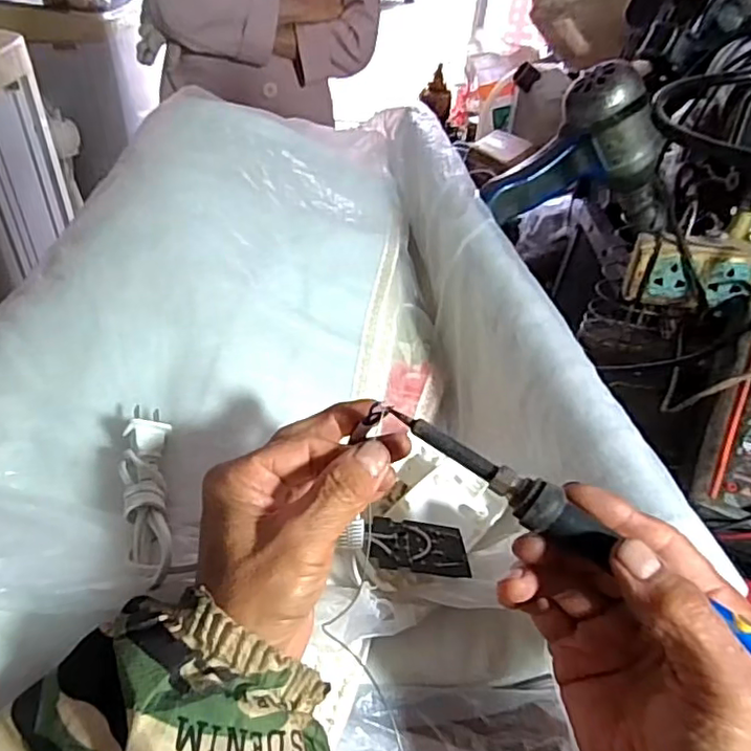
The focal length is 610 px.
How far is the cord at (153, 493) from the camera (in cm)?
34.6
